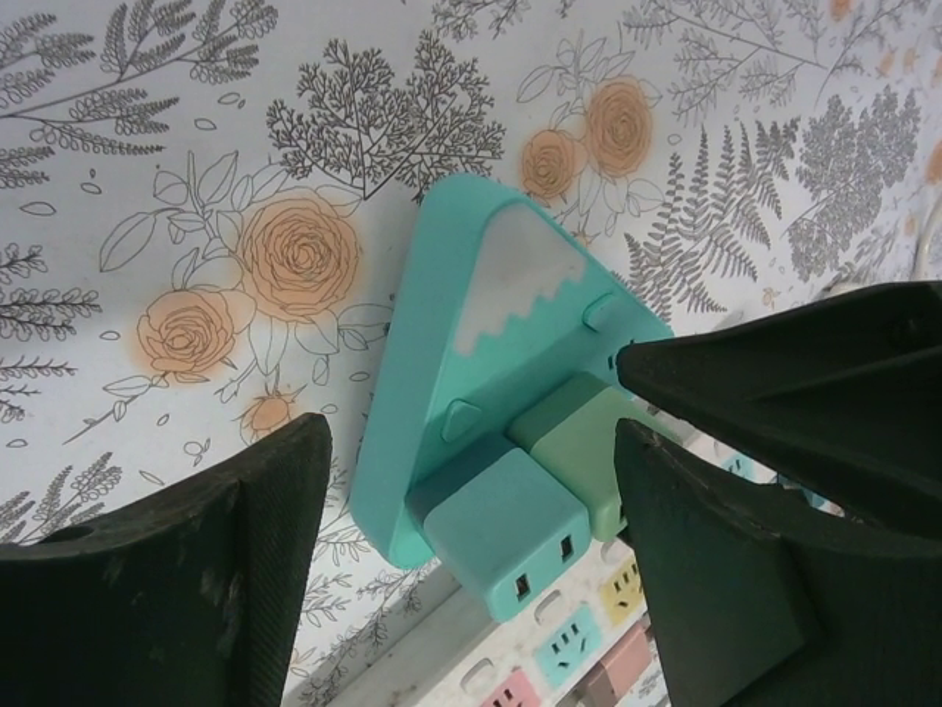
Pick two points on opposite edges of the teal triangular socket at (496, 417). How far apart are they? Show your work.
Physical span ≈ 12.6 cm
Edges: (417, 566), (586, 249)
Span in pixels = √((586 − 417)² + (566 − 249)²) = 359 px
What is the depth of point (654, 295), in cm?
28.5
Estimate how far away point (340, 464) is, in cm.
21.4
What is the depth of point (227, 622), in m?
0.088
